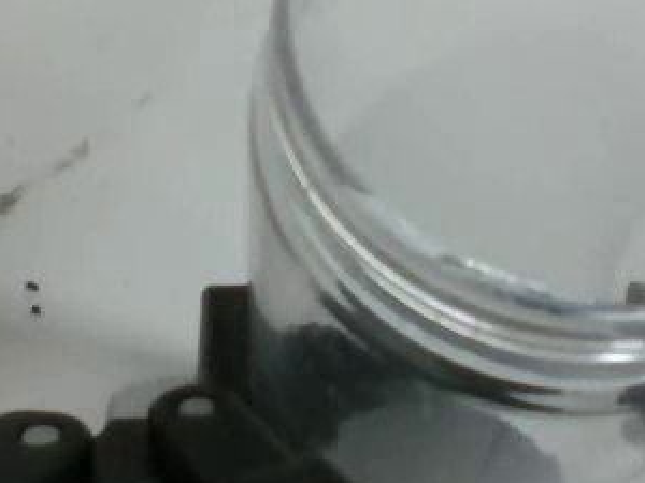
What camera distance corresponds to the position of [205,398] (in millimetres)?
148

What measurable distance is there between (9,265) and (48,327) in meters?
0.019

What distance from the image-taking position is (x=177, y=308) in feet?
1.017

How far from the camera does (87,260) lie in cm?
31.1

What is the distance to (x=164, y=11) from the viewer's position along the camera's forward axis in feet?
1.147

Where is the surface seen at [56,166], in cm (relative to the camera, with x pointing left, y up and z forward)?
(6.7, 1.9, 32.2)

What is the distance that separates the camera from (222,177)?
329 millimetres

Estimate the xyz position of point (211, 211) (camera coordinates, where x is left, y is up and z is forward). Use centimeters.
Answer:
(2.8, 0.8, 32.3)

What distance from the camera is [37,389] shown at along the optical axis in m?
0.295

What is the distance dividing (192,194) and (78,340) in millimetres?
48

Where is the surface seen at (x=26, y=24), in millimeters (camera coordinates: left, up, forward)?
(79, 58, 341)

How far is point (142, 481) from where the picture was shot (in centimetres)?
13.8

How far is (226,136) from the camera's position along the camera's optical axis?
13.17 inches

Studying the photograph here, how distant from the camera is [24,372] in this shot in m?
0.296

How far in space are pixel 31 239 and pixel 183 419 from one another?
18.0 centimetres
